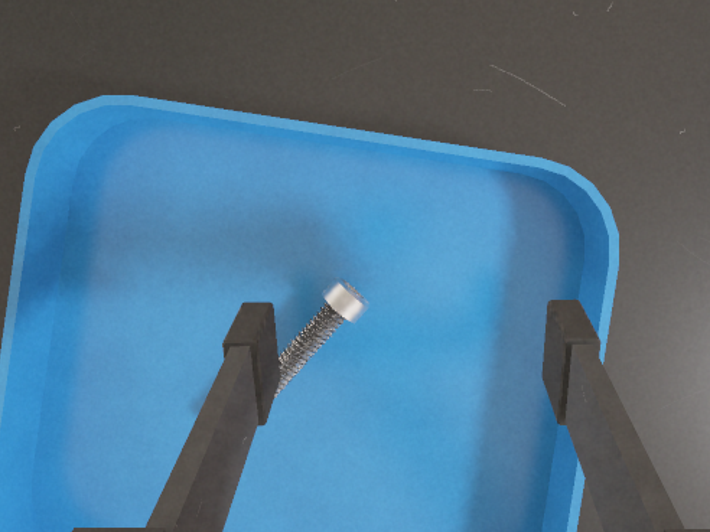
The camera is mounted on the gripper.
### Is the tray at column 367, row 418 in excess of 11 cm from the lens? Yes or no?
Yes.

### How far is the bolt at column 321, row 327 from me, looking through this camera? [cm]
23.1 cm or so.

### Based on this photo, what's the distance between the surface at column 696, row 68 and the tray at column 367, row 418? [cm]
Looks like 17.4 cm.

### Length of the straight line joining the bolt at column 321, row 327 and the surface at column 388, row 231? [cm]
It's about 4.2 cm.

